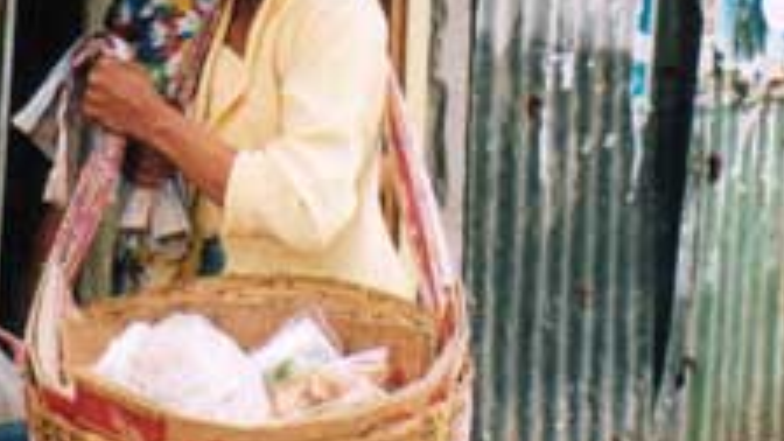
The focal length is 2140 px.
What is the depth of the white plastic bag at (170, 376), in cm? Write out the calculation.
Edge pixels: (96, 362), (270, 419)
Real size ≈ 26.6 cm
Apparent size = √((270 − 96)² + (419 − 362)²) = 183 px
Distance = focal length × real size ÷ apparent size = 2140 × 26.6 ÷ 183 = 311.1 cm
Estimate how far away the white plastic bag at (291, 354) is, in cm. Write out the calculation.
Edge pixels: (257, 370), (331, 333)
Real size ≈ 12.5 cm
Apparent size = √((331 − 257)² + (370 − 333)²) = 83 px
Distance = focal length × real size ÷ apparent size = 2140 × 12.5 ÷ 83 = 322.3 cm
